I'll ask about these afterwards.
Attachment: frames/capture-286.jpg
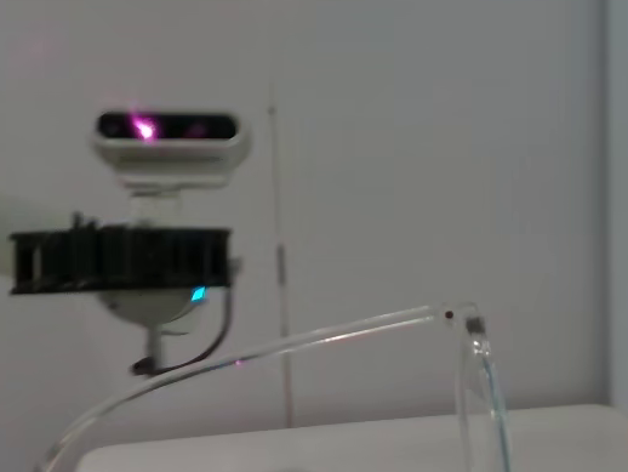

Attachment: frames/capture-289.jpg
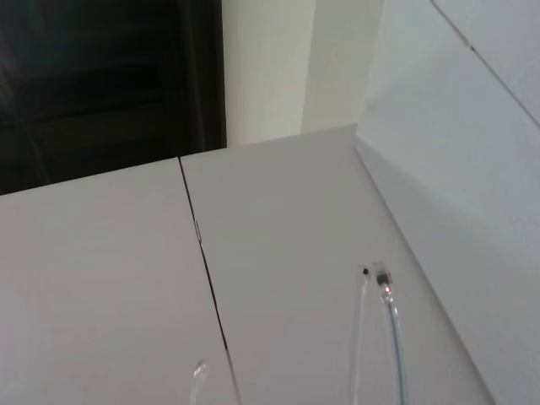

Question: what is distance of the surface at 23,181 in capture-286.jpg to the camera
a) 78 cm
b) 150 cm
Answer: a

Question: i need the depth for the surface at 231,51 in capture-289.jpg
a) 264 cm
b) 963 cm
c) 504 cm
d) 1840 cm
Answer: a

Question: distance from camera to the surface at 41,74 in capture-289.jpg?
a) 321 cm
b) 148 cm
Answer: a

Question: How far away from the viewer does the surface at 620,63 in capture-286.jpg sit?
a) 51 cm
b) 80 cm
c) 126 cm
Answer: b

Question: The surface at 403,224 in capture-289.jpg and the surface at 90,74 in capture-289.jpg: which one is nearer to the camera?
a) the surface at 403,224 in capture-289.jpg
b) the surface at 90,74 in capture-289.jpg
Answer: a

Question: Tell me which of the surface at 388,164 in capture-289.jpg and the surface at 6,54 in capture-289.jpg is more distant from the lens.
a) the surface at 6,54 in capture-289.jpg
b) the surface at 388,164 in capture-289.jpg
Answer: a

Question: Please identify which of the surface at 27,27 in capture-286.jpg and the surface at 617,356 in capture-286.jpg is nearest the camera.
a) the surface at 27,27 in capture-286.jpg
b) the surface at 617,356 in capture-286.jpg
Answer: a

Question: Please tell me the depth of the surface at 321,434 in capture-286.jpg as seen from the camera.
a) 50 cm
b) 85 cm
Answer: b

